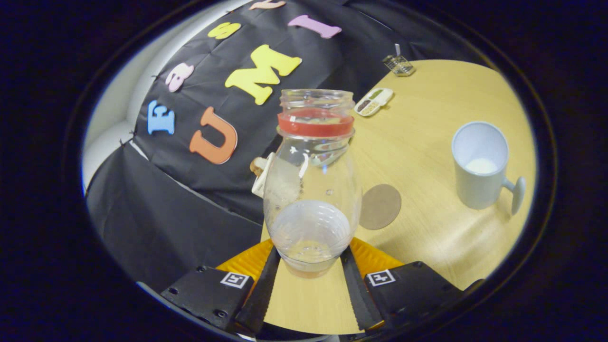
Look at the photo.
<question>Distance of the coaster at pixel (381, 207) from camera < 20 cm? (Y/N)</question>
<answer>N</answer>
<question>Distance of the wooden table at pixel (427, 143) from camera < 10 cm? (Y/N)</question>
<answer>N</answer>
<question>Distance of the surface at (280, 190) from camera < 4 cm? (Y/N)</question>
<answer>N</answer>
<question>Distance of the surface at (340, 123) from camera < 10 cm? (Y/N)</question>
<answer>Y</answer>
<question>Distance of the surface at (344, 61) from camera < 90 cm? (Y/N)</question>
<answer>Y</answer>
